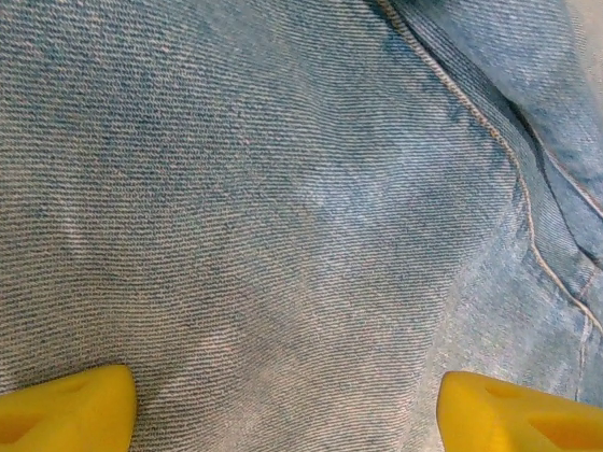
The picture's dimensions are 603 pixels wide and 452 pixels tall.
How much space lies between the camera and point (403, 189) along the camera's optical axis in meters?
0.140

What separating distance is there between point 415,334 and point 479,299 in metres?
0.040

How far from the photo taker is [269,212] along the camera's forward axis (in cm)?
11.0

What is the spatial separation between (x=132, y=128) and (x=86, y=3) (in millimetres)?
25

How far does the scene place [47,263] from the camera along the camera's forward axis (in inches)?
3.17

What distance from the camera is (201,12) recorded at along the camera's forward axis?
96mm

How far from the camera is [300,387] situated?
0.121m

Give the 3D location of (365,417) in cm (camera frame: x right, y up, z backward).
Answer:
(2.1, -6.2, -13.7)

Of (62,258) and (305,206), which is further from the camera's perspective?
(305,206)

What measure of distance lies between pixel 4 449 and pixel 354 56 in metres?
0.120

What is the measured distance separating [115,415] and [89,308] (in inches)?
0.89

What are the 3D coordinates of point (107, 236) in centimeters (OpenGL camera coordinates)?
(-4.1, -0.2, -8.7)

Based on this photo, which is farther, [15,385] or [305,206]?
[305,206]

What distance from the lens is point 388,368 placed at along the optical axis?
14.2 centimetres

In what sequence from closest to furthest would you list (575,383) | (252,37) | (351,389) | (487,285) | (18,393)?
(18,393) < (252,37) < (351,389) < (487,285) < (575,383)

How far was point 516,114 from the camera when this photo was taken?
0.170 meters

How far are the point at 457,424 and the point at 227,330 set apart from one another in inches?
2.19

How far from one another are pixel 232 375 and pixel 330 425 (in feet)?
0.135

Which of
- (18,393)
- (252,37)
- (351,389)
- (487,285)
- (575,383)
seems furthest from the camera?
(575,383)

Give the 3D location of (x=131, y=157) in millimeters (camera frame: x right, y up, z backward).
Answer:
(-36, 15, -89)

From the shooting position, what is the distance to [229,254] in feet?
0.342

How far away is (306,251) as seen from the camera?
0.118 metres

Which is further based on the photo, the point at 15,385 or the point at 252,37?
the point at 252,37
